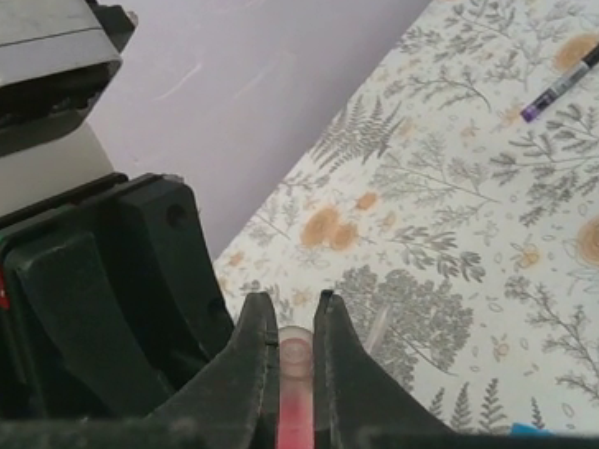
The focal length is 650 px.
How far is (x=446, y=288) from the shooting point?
0.46m

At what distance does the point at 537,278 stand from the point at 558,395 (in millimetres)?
80

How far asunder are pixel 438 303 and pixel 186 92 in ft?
1.21

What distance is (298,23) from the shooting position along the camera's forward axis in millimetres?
703

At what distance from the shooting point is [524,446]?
3.4 cm

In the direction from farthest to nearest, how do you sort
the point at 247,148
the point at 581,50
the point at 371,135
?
the point at 247,148
the point at 371,135
the point at 581,50

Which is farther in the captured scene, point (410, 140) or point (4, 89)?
point (410, 140)

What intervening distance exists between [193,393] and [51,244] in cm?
10.0

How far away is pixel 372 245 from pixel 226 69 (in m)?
0.27

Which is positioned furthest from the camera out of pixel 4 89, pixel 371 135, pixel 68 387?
pixel 371 135

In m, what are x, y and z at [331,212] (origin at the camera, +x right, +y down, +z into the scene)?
(0.030, -0.011, 0.611)

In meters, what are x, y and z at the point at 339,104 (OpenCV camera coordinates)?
(0.047, -0.140, 0.755)

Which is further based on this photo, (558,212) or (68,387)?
(558,212)

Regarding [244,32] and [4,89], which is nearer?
[4,89]

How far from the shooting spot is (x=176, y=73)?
671 mm

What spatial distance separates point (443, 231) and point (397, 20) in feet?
1.15

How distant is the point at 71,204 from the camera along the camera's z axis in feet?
0.62

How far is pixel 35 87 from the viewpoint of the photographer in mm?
154

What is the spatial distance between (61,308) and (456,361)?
304mm

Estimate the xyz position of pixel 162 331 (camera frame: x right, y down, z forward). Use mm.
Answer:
(-42, 33, 198)

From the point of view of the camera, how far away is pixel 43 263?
16.7 cm

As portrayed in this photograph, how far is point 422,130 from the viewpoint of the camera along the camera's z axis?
583mm

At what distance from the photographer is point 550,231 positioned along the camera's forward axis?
0.42 metres
